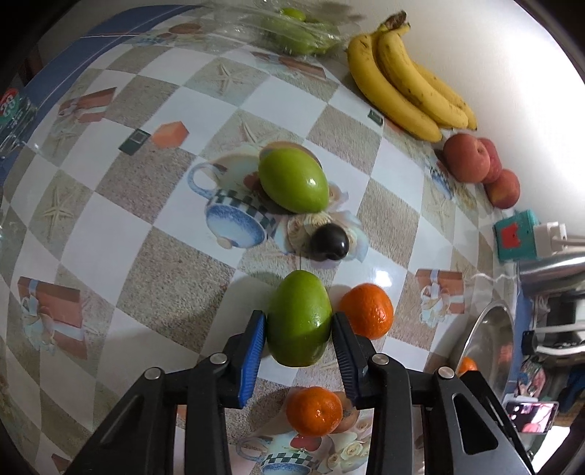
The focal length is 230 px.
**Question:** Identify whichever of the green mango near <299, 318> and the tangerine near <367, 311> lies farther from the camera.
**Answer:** The tangerine is further away.

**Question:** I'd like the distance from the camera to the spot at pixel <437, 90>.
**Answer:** I'd estimate 189 mm.

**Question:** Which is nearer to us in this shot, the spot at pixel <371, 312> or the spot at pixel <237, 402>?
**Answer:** The spot at pixel <237, 402> is nearer the lens.

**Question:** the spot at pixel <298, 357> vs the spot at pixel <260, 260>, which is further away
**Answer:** The spot at pixel <260, 260> lies farther out.

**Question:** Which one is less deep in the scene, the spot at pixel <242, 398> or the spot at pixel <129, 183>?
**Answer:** It looks like the spot at pixel <242, 398> is nearer.

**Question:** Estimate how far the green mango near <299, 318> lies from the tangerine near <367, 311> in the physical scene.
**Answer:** That's roughly 48 mm.

